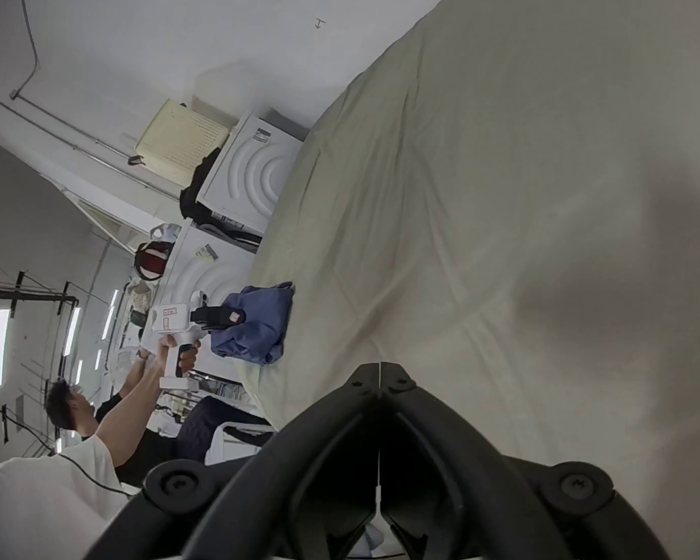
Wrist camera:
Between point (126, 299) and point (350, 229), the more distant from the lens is point (126, 299).
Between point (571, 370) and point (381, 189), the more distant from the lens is point (381, 189).
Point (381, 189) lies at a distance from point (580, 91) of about 28.1cm.
